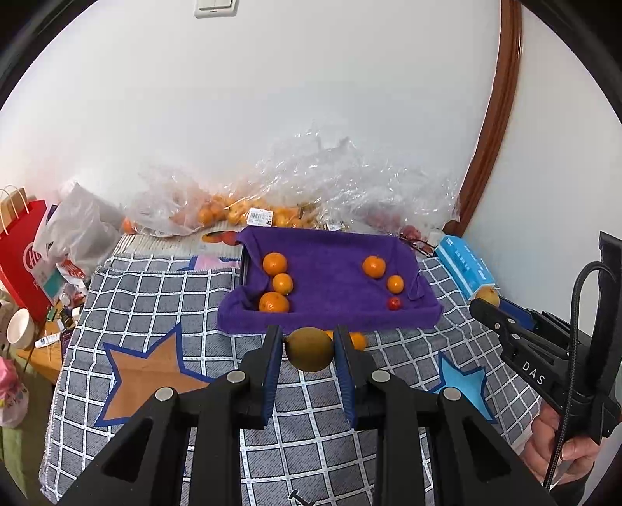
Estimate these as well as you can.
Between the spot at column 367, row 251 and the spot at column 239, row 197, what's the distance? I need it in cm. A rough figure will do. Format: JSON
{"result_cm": 29}
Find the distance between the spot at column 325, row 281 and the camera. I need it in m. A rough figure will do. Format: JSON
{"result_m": 0.41}
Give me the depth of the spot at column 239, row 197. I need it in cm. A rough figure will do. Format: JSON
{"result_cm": 47}
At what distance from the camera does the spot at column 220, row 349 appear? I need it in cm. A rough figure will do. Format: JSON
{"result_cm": 28}
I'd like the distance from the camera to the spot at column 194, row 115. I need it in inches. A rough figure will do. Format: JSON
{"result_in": 15}
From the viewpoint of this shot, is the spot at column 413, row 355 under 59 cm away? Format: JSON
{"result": true}
